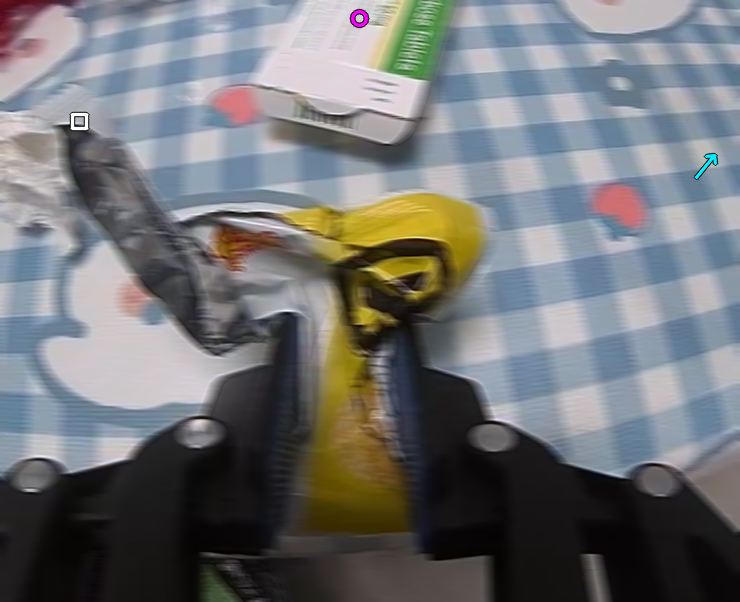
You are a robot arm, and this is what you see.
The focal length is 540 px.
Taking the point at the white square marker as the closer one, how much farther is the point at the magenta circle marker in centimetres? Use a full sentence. From the camera, the point at the magenta circle marker is more distant than the point at the white square marker by 10.3 cm.
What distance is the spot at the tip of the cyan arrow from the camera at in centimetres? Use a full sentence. Relative to the camera, the spot at the tip of the cyan arrow sits at a depth of 19.5 cm.
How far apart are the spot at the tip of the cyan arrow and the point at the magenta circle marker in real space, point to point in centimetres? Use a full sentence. The distance of the spot at the tip of the cyan arrow from the point at the magenta circle marker is about 16.4 cm.
